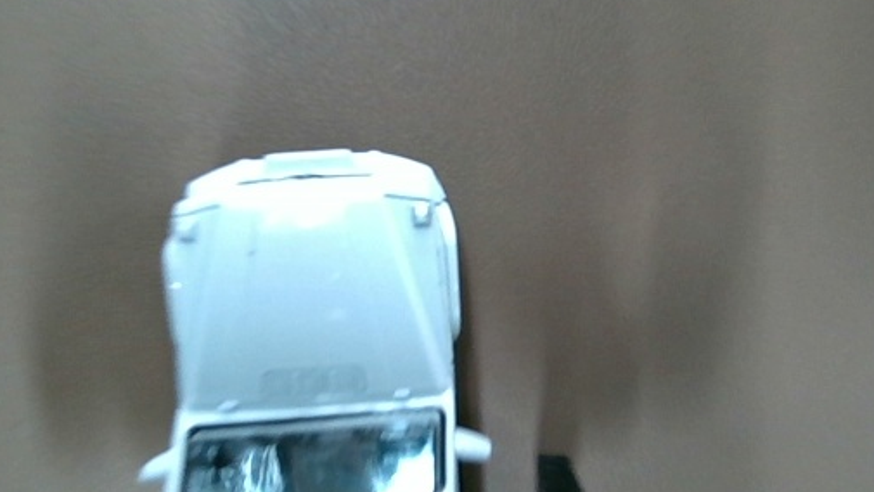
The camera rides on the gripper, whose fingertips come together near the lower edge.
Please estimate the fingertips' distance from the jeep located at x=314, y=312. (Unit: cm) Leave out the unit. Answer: 7.1
